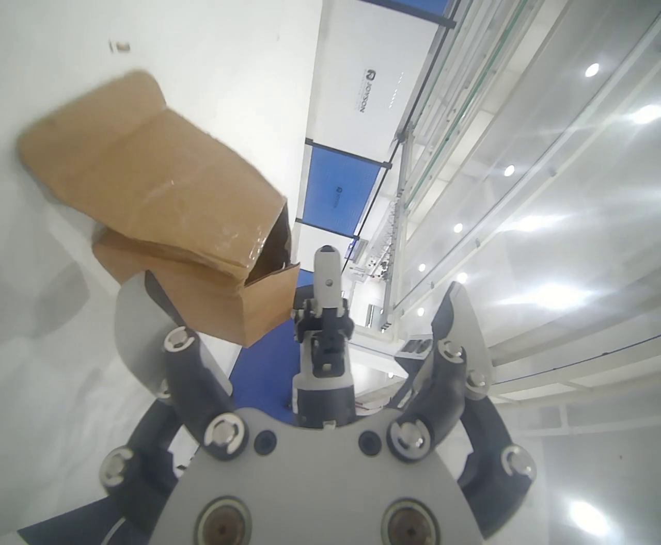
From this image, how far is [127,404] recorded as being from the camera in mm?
187

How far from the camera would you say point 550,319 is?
384.1 centimetres

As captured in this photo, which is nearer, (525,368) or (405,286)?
(525,368)

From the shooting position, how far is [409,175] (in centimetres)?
583.6

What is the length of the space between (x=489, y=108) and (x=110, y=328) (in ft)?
20.039

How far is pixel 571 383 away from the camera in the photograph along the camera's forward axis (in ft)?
11.590

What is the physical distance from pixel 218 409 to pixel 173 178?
96mm

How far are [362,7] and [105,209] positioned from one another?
2985 millimetres

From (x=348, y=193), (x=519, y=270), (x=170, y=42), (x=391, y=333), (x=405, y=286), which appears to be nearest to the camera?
(x=170, y=42)

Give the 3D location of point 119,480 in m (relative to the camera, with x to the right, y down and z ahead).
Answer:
(-0.054, 0.056, 0.060)

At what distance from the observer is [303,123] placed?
0.464 metres

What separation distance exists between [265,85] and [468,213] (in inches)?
224.10

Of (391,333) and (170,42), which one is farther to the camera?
(391,333)

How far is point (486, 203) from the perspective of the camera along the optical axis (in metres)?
4.567

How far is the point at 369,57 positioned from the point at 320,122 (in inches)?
31.30

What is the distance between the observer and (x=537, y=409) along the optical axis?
395.1 cm

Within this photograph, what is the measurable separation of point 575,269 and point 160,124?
16.947ft

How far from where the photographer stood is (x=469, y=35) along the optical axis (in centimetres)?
377.4

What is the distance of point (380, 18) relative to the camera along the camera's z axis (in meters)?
1.998

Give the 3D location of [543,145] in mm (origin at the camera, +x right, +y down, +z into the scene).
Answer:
(3437, -1966, 3585)

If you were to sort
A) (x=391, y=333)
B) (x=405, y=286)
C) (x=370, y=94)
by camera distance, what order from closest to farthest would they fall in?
(x=370, y=94) → (x=391, y=333) → (x=405, y=286)

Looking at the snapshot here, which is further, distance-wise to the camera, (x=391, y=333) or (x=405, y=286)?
(x=405, y=286)

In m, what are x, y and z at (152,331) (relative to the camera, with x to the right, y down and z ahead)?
(-0.058, 0.020, 0.083)
